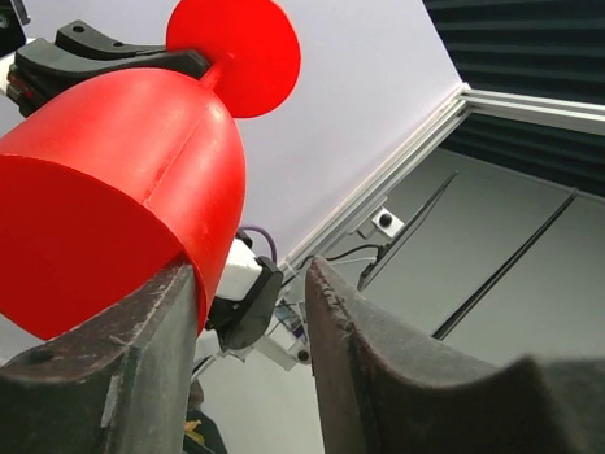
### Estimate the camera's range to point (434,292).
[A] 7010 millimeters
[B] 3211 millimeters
B

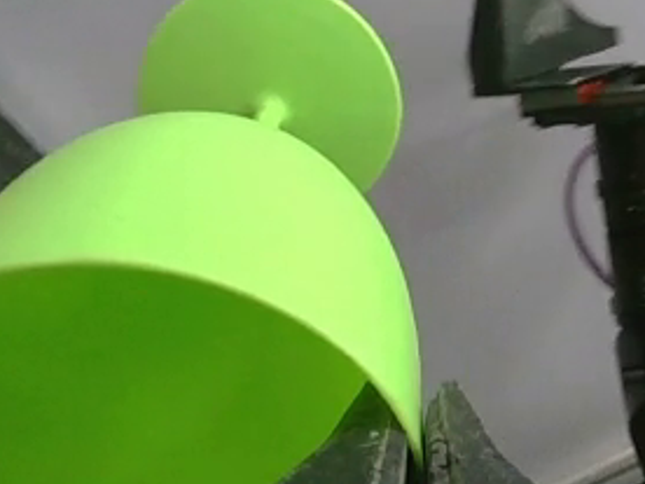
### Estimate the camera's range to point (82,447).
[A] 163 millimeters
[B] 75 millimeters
A

